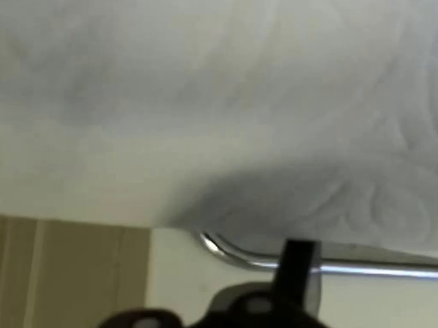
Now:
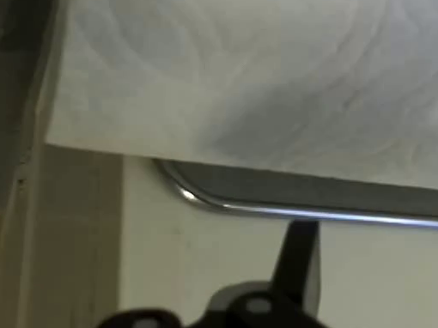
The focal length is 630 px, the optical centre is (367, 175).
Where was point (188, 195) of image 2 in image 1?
[212, 246]
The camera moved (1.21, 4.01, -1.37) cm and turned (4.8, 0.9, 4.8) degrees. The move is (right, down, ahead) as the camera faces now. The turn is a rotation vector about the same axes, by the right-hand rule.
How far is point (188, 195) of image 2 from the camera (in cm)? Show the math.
Match in image 1: (212, 246)
Lens distortion: small
With the camera's turn undone = (212, 246) rotated by (-4.8, -0.9, -4.8) degrees = (208, 314)
Parallax in y = 314 − 195 = 119 px
Pixels from centre = 314 − 175 = 139 px
Depth = (focal length × move down − pixels from centre × move ahead) ÷ parallax = (630 × 4.01 − 139 × (-1.37)) ÷ 119 = (2526.3 − (-190.43)) ÷ 119 = 2716.73 ÷ 119 = 22.8 cm
